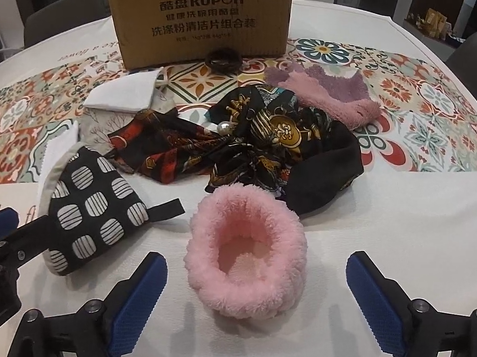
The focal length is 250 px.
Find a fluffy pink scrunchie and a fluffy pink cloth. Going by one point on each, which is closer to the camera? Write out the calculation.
Fluffy pink scrunchie: pixel (237, 209), depth: about 14.1 cm
Fluffy pink cloth: pixel (320, 95), depth: about 24.5 cm
Depths: 14.1 < 24.5
Closer: fluffy pink scrunchie
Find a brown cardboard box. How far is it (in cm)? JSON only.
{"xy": [177, 9], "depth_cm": 23.7}
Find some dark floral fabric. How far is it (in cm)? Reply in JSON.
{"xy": [284, 148], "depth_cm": 19.4}
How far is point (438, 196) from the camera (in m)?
0.206
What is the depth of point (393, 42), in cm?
42.6
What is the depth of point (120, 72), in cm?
30.8
